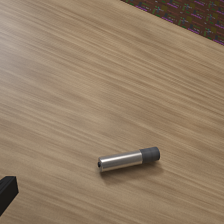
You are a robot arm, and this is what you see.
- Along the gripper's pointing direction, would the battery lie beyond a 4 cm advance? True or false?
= True
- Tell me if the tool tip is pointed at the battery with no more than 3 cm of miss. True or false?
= True
